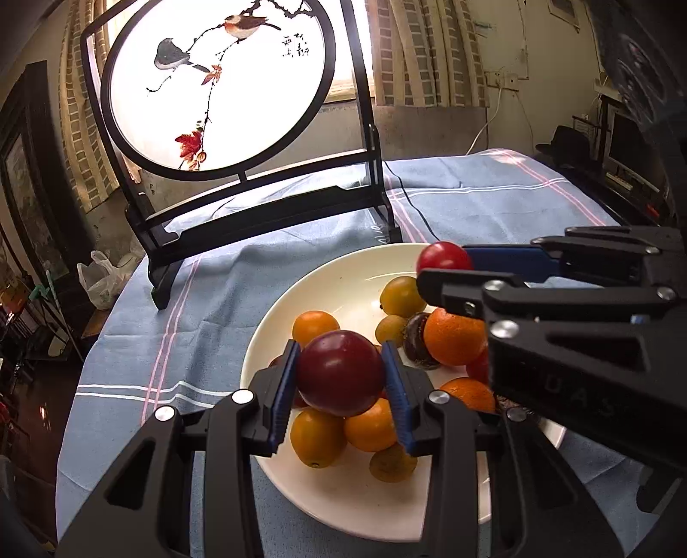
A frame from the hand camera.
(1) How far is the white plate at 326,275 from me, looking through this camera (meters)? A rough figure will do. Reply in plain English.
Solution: The z-distance from the camera to the white plate at 326,275 is 0.26 m.
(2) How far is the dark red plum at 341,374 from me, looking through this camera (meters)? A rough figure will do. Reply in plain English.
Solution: The z-distance from the camera to the dark red plum at 341,374 is 0.10 m.
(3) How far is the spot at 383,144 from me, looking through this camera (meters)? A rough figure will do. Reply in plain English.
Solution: The z-distance from the camera to the spot at 383,144 is 0.93 m.
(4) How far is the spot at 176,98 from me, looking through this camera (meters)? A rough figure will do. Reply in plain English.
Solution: The z-distance from the camera to the spot at 176,98 is 0.21 m.
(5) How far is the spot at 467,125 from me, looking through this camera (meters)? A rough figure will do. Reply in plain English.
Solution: The z-distance from the camera to the spot at 467,125 is 0.85 m.
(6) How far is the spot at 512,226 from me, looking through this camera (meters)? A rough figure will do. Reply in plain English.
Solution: The z-distance from the camera to the spot at 512,226 is 0.31 m.
